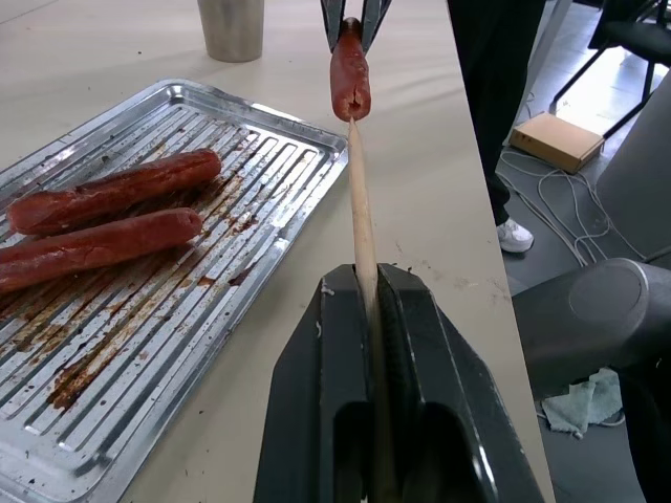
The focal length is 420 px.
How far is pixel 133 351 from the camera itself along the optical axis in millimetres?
149

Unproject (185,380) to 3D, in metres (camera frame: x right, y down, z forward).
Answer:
(-0.048, 0.042, 0.134)

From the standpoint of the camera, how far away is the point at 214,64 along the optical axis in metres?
0.336

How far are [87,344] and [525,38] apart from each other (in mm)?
1004

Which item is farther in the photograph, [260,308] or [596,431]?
[596,431]

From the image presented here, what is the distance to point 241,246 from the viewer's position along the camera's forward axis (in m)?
0.190

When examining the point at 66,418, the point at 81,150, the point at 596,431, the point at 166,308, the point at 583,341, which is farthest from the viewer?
the point at 596,431

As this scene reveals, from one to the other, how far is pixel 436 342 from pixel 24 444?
0.129 meters

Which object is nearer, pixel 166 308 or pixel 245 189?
pixel 166 308

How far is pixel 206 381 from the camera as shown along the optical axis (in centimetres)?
14.5

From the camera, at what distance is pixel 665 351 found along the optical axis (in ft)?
1.040

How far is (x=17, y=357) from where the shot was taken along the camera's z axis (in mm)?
143

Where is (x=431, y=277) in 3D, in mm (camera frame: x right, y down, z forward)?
(44, 11, 190)

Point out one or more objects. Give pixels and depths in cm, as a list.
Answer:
- wooden skewer [362,232]: 11.1 cm

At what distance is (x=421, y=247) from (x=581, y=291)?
23.2 centimetres

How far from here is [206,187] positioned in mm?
219

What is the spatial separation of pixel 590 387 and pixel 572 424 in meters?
0.135

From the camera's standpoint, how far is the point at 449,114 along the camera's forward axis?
0.311 m
